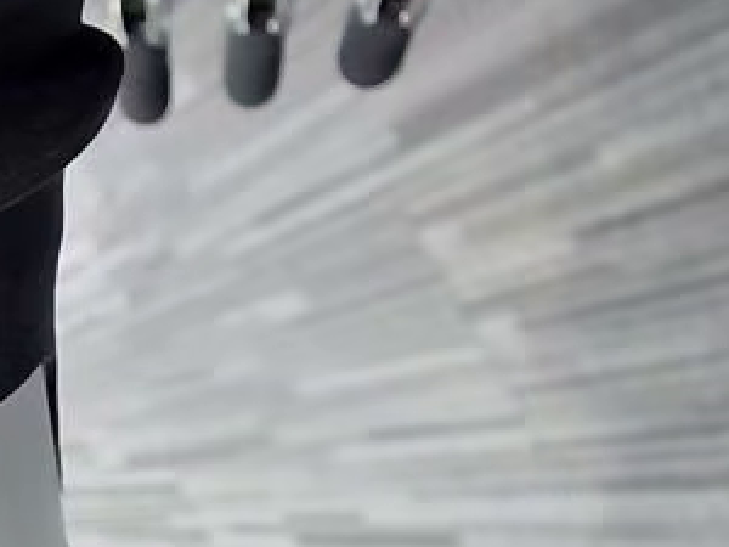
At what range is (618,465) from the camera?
0.732 meters

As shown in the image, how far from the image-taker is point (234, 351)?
0.976 metres

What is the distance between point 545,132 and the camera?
0.614m

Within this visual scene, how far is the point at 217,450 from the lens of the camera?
3.649ft

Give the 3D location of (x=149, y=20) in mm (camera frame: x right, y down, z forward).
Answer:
(-41, -49, 135)

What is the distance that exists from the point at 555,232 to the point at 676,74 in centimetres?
15.6

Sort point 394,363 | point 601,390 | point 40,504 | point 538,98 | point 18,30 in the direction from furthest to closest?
point 394,363, point 601,390, point 538,98, point 40,504, point 18,30

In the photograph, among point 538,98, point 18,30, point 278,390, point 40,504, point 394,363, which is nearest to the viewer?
point 18,30

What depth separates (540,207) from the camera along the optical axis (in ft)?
2.128

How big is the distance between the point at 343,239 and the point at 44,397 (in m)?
0.705

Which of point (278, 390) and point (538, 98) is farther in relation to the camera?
point (278, 390)

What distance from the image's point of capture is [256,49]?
17.0 cm

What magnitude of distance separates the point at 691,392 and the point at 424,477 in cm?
32.0

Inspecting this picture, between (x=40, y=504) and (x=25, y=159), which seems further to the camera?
(x=40, y=504)

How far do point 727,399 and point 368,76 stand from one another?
551 mm

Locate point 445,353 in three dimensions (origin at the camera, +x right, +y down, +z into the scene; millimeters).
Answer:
(75, 77, 779)

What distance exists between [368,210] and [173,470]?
0.690 meters

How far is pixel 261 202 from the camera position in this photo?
823 mm

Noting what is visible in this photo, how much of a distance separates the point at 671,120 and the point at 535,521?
0.436 m

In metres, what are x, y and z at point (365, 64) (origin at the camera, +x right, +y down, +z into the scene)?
(0.001, -0.051, 0.179)

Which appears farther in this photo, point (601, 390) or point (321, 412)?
point (321, 412)

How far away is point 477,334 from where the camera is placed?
74.8 centimetres

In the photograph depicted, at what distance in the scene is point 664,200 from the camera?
0.595m
